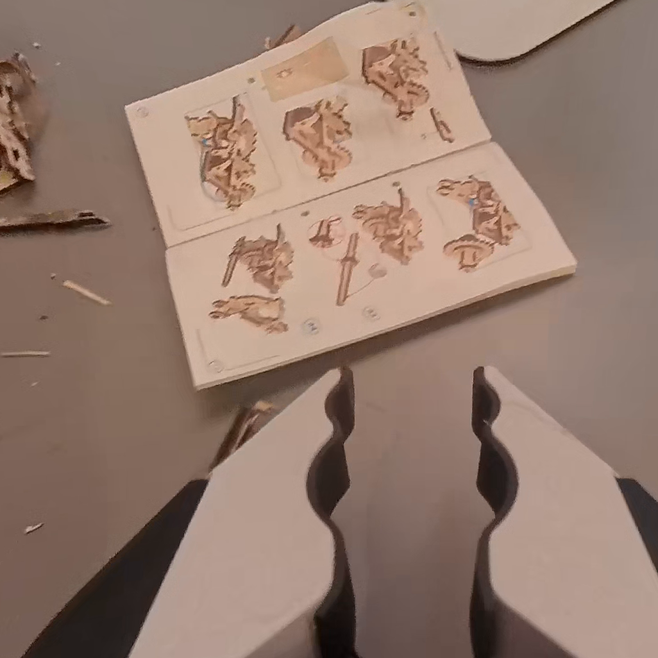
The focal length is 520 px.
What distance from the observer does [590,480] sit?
3.25 inches

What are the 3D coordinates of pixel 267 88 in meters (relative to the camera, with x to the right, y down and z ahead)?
(-0.025, -0.110, 0.283)

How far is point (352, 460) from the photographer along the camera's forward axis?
0.632 ft

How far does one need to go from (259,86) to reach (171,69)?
8.1cm

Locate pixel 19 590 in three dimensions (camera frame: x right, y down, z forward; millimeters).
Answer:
(-108, 96, 191)

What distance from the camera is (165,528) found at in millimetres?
83

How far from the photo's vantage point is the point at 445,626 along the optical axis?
154 millimetres

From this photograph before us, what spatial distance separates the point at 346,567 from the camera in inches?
2.84

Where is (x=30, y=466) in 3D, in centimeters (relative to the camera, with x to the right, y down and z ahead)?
(-11.4, 5.7, 21.8)

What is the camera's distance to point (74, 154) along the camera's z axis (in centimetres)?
31.3

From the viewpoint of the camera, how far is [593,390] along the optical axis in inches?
7.39

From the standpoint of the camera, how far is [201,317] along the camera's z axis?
232 mm

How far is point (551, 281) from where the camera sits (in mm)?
218
